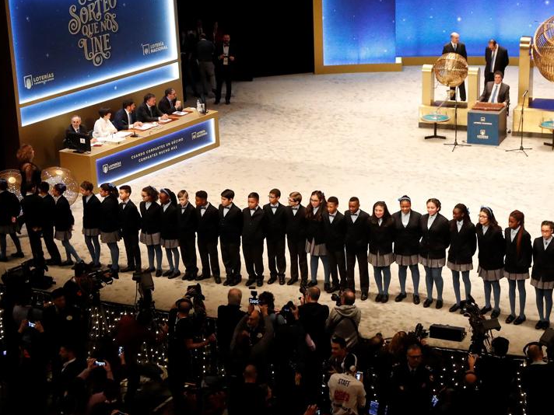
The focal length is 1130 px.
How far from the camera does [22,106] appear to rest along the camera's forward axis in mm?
18481

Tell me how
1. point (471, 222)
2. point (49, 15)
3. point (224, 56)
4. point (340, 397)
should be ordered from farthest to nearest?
1. point (224, 56)
2. point (49, 15)
3. point (471, 222)
4. point (340, 397)

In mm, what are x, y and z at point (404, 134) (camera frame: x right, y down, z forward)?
(2369, -1355, 20995)

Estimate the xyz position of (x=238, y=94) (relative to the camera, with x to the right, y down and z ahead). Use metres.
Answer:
(-0.84, -2.48, 24.75)

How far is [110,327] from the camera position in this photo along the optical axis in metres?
13.2

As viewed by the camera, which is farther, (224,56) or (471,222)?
(224,56)

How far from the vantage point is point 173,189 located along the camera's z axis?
18.7 m

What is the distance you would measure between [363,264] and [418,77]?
11.8m

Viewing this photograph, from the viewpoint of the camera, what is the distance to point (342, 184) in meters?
18.2

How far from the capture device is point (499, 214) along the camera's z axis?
16.5 metres

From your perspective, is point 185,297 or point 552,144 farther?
point 552,144

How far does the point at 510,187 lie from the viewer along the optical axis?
17707 millimetres

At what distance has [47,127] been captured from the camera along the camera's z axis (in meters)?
19.0

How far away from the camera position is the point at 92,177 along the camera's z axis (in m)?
18.7

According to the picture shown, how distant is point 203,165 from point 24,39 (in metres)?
3.75

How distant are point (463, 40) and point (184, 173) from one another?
9.32 meters

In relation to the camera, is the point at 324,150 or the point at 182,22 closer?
the point at 324,150

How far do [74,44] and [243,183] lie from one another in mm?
3829

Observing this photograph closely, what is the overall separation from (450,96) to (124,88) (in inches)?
241

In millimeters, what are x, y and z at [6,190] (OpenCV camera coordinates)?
(-3824, -249, 16137)

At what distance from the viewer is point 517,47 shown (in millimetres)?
25641

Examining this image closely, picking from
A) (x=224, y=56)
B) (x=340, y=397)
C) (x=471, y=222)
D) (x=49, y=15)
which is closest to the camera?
(x=340, y=397)

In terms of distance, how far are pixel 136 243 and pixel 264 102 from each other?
924cm
